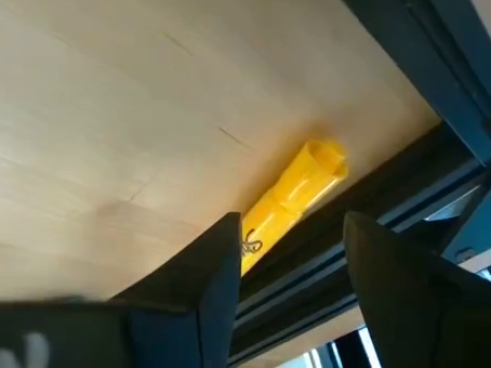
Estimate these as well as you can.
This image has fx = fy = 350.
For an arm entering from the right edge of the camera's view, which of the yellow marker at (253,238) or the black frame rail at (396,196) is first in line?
the black frame rail
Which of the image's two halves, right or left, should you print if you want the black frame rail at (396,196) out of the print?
left
